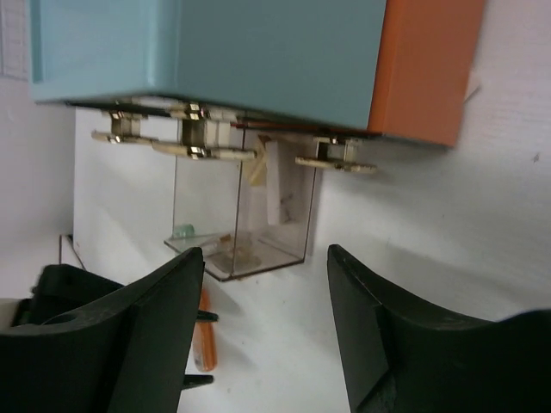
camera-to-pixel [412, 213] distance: 18 cm.
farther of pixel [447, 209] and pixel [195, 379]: Pixel [195, 379].
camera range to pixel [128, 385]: 7 cm.
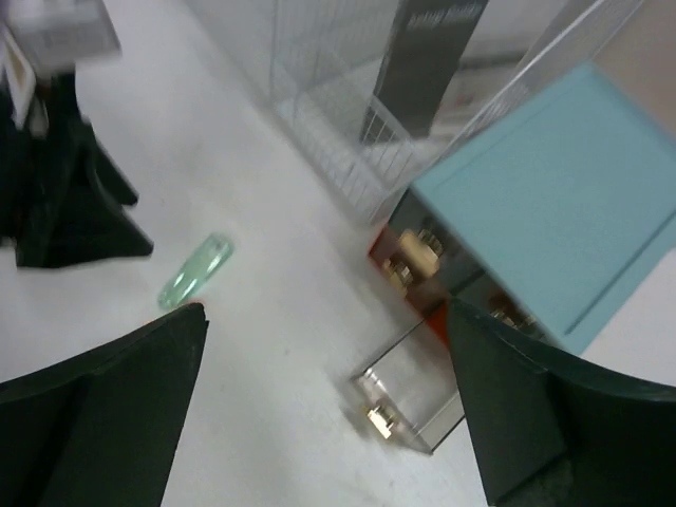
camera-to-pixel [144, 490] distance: 10 cm.
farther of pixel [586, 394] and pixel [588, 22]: Pixel [588, 22].
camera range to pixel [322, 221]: 43 cm.
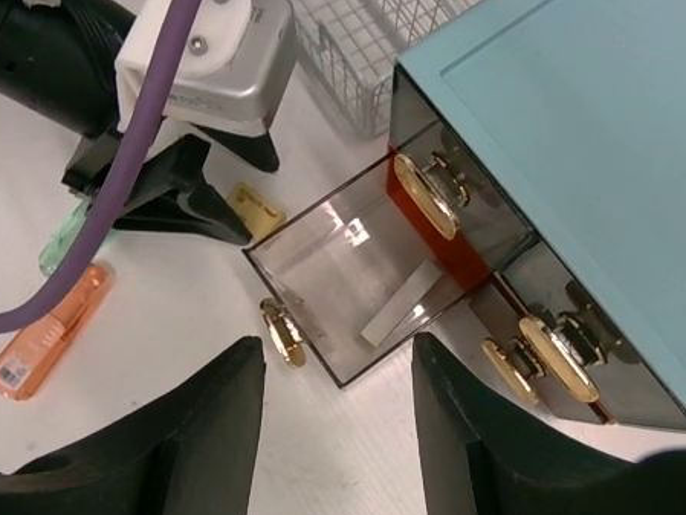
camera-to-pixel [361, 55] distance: 38 cm.
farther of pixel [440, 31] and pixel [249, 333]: Pixel [249, 333].
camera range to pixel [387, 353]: 33 cm.
